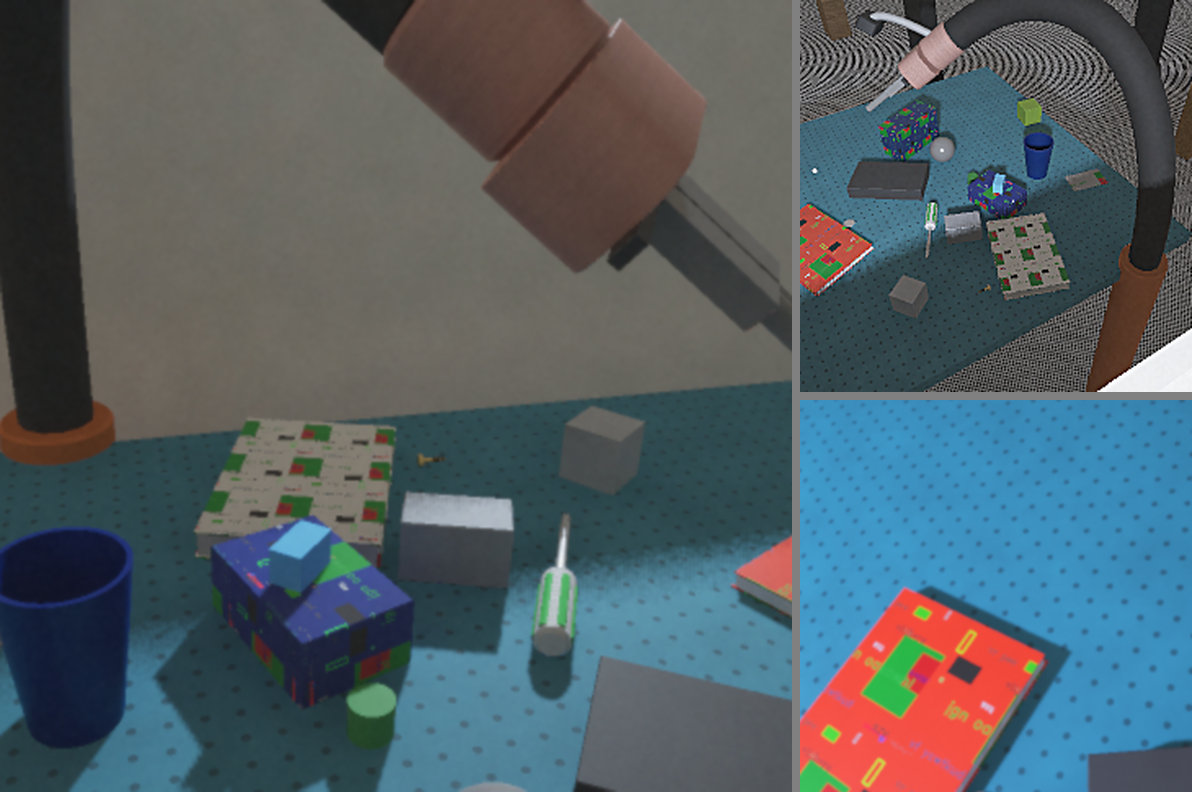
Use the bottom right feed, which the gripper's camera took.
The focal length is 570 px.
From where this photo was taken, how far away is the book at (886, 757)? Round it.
40 cm.
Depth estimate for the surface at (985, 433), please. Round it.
It's 57 cm away.
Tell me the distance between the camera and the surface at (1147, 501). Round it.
Estimated at 46 cm.
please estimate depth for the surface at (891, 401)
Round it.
Roughly 64 cm.
